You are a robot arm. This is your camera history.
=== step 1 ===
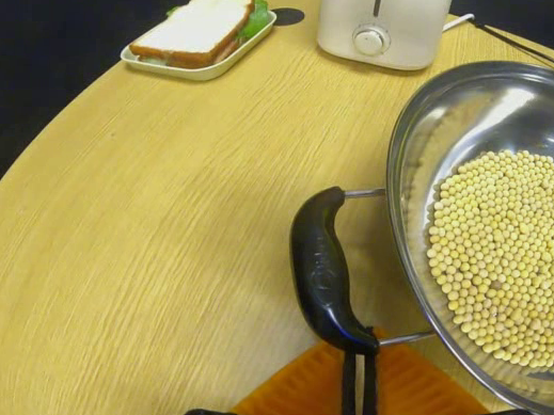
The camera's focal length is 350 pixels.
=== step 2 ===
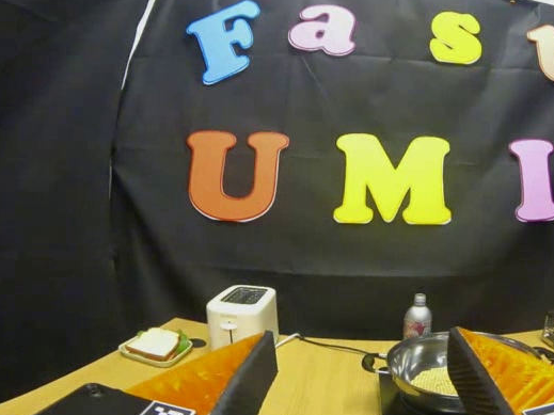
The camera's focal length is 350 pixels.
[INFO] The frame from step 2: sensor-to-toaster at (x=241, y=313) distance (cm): 66.7
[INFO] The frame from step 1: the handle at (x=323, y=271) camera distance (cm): 12.1
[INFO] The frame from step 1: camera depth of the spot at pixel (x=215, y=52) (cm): 28.1
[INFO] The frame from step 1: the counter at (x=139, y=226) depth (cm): 22.5
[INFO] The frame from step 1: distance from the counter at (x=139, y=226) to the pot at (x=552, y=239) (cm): 28.7
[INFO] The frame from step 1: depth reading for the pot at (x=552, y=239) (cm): 17.7
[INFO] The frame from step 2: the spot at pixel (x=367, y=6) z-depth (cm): 98.2
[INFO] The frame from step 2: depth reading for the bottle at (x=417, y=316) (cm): 65.8
